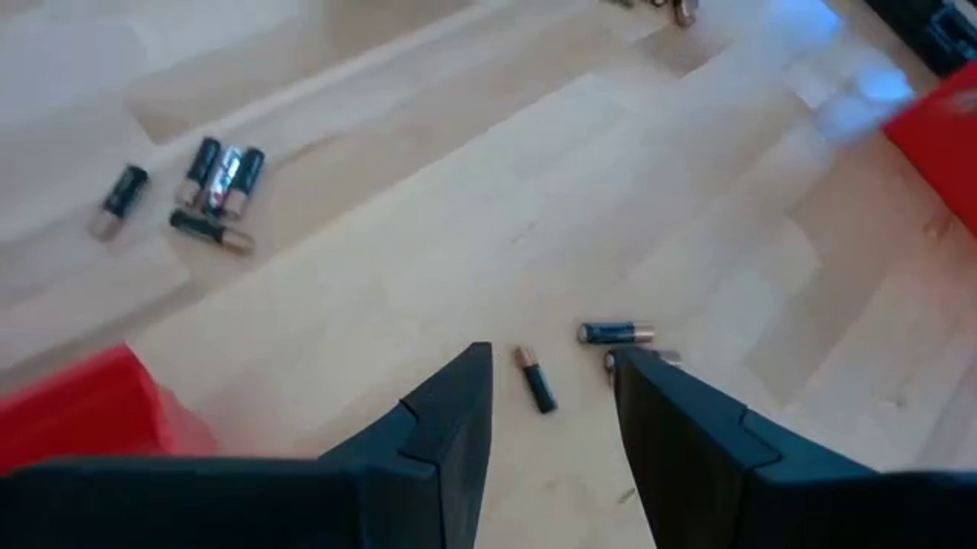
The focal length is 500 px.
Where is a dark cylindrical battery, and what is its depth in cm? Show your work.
Pixel: (252, 160)
Edge pixels: (227, 218), (258, 150)
Span in pixels = √((258 - 227)² + (218 - 150)²) = 75 px
Physical span ≈ 4.4 cm
Distance = focal length × physical span / span in pixels = 500 × 4.4 / 75 = 29.3 cm
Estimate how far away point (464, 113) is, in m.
0.35
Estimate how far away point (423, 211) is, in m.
0.32
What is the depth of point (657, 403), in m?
0.08
